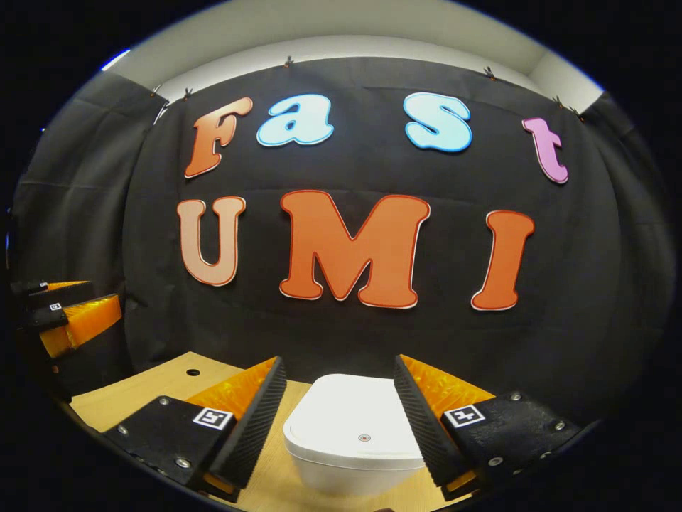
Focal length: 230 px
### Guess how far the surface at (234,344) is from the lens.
Close to 673 millimeters.

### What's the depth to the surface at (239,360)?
Depth: 680 millimeters.

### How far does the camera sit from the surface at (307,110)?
I'd say 545 millimeters.

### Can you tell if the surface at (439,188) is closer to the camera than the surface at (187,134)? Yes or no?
Yes

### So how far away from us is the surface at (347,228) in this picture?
Around 548 millimeters.

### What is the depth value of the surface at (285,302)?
It's roughly 612 millimeters from the lens.

